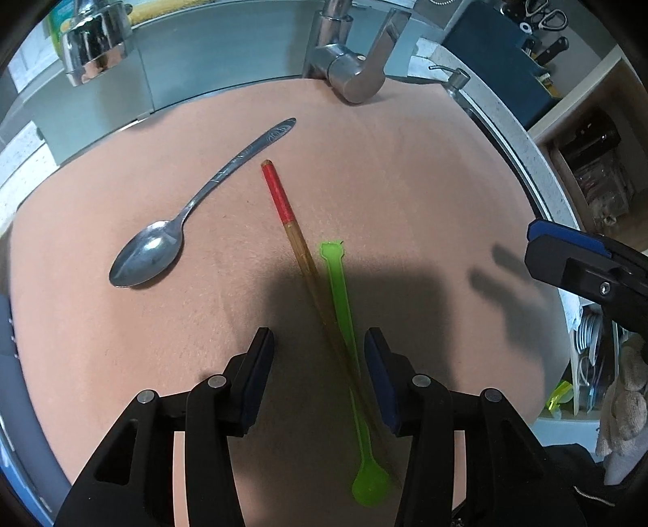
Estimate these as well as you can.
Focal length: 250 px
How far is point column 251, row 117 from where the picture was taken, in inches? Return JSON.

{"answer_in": 6.4}

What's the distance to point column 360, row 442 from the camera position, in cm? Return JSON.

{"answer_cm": 11.3}

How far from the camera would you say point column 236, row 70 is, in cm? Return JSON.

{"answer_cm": 19.3}

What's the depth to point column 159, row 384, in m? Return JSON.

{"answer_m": 0.102}

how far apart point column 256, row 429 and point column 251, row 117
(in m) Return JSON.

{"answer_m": 0.207}

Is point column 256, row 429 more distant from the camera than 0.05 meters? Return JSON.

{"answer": true}

